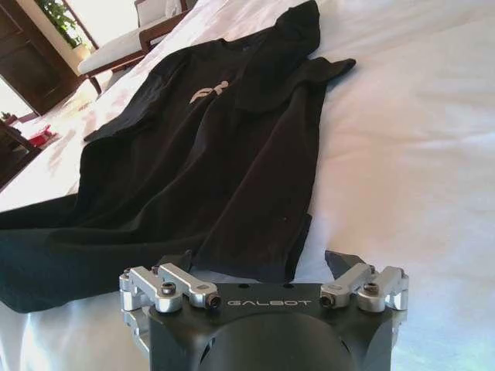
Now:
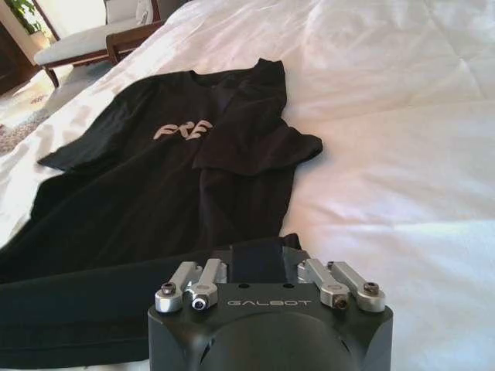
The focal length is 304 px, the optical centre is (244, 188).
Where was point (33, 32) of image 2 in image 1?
[75, 45]
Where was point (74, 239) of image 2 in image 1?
[120, 196]
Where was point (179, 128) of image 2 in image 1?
[213, 89]
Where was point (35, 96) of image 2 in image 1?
[82, 103]
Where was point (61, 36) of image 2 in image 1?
[100, 45]
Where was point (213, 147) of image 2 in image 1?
[249, 95]
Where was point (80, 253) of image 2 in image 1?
[126, 208]
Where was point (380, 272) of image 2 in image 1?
[448, 185]
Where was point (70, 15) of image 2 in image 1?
[106, 23]
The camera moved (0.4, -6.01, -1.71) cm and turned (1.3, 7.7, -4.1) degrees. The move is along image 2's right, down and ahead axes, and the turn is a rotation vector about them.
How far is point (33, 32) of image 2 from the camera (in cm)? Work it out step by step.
Match in image 1: (75, 45)
Lens distortion: small
Without the rotation = (75, 45) rotated by (-1.3, -7.7, 4.1) degrees = (31, 27)
Disparity in y = 27 - 32 = -5 px, too small to triangulate
Depth by eye ~ 458.7 cm
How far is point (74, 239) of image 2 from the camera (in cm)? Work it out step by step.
Match in image 1: (120, 196)
Lens distortion: small
Without the rotation = (120, 196) rotated by (-1.3, -7.7, 4.1) degrees = (69, 193)
Disparity in y = 193 - 239 = -46 px
Pixels from centre = 193 - 188 = 5 px
Depth = (focal length * move down - pixels from centre * move ahead) / disparity = (304 * (-6.01) - 5 * (-1.71)) / (-46) = (-1827.04 - (-8.55)) / (-46) = -1818.49 / (-46) = 39.5 cm
